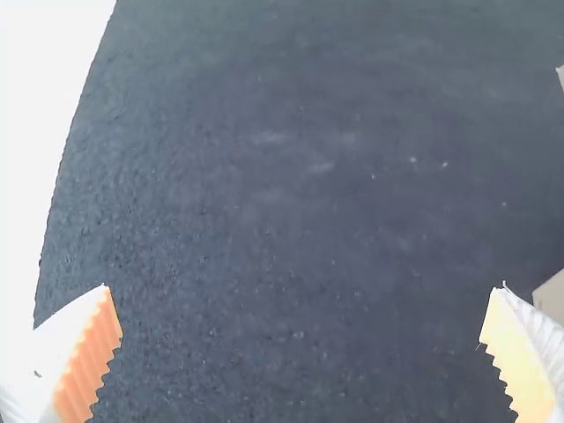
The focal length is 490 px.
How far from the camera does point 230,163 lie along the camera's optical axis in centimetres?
35.8

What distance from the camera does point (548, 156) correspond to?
0.366m

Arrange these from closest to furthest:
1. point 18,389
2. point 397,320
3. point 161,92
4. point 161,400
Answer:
point 18,389, point 161,400, point 397,320, point 161,92

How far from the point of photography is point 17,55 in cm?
44.0

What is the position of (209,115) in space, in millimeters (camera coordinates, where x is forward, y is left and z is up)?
(377, 76, 84)

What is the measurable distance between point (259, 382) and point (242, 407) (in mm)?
20

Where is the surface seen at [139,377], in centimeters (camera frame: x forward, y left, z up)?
(29.0, 10.9, -10.4)

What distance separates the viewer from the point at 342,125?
374 mm

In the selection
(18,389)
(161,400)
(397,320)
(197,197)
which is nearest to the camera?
(18,389)

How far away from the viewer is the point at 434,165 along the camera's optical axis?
360 millimetres

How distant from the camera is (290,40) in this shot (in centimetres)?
41.6

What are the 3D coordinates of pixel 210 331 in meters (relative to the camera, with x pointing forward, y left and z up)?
(0.305, 0.061, -0.072)

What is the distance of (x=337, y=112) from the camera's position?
38.0cm

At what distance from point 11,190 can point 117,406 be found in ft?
0.735

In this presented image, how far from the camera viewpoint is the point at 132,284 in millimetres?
317

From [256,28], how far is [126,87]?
0.132 m

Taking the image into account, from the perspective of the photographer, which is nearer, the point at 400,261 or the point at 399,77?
the point at 400,261

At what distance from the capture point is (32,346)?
0.095 m

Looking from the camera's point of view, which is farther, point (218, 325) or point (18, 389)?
point (218, 325)

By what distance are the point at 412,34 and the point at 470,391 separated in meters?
0.321

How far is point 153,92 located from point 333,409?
0.956 feet

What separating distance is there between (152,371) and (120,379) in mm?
25
